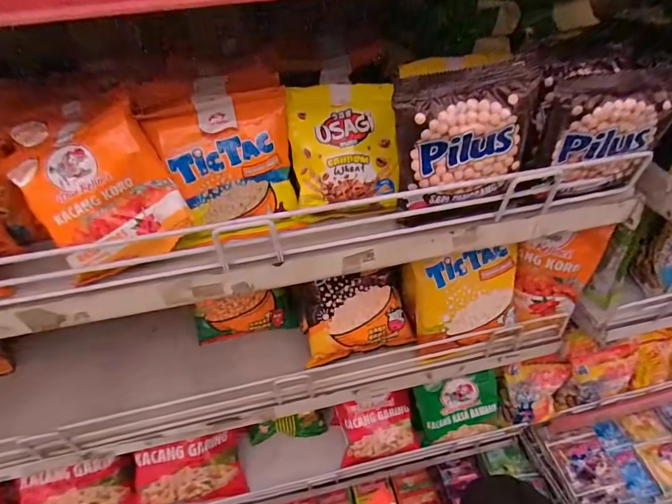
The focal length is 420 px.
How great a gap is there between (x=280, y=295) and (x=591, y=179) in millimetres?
328

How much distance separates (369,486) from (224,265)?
68.6cm

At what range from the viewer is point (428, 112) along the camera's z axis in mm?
268

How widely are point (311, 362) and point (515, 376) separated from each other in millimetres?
321

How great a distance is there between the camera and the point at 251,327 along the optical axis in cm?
48.8

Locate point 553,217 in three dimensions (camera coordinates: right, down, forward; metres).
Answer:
(0.183, -0.029, 0.346)

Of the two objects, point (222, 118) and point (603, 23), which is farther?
point (603, 23)

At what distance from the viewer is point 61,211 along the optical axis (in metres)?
0.278

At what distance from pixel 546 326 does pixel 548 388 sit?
7.59 inches

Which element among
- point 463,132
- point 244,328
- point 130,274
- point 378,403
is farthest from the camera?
point 378,403

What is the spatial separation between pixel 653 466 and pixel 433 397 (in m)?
0.537

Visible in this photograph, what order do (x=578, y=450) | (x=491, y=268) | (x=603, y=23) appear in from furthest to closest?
(x=578, y=450) → (x=491, y=268) → (x=603, y=23)

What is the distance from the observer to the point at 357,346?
1.533 ft

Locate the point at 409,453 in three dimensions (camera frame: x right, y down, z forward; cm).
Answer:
(11.0, 30.1, 61.7)

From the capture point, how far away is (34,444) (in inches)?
16.07

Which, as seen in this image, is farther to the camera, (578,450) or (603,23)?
(578,450)

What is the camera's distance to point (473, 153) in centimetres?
29.1

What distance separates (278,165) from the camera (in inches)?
12.56

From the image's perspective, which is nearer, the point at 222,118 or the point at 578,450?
the point at 222,118

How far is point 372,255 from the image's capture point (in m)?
0.330

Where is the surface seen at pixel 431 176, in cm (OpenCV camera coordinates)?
(6.8, -5.4, 29.6)

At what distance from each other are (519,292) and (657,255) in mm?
176

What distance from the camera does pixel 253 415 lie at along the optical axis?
456 millimetres
